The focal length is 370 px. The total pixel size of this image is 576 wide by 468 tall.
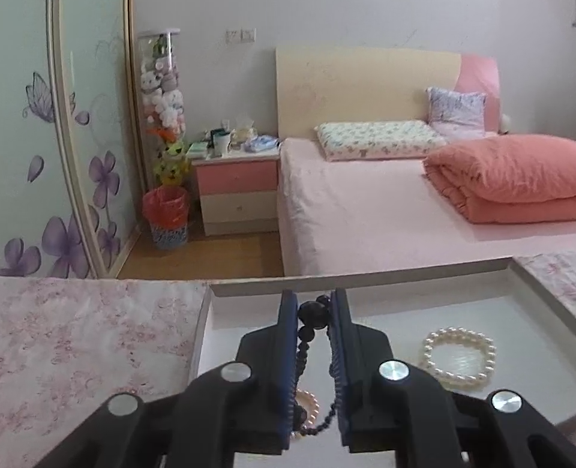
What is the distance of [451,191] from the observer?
4.319ft

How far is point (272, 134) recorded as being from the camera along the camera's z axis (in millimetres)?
2164

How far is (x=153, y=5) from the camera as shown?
177.1 centimetres

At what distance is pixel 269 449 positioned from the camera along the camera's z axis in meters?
0.069

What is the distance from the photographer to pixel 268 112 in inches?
83.39

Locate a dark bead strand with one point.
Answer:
(312,320)

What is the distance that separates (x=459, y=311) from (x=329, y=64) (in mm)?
1935

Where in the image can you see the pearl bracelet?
(459, 355)

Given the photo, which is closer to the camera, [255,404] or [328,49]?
[255,404]

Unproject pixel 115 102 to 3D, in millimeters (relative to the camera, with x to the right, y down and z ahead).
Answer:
(-946, -690, 1753)

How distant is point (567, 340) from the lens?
25.4 cm

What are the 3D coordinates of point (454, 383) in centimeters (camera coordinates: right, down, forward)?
(12.6, 11.8, 24.8)

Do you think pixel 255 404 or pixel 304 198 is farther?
pixel 304 198

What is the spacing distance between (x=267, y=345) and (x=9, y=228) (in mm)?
1222

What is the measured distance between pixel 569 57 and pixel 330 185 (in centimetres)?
235.6

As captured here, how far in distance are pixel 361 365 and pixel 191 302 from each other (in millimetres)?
312

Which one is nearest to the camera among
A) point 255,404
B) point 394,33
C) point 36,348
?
point 255,404

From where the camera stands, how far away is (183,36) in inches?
73.98

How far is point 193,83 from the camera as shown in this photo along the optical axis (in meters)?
2.006
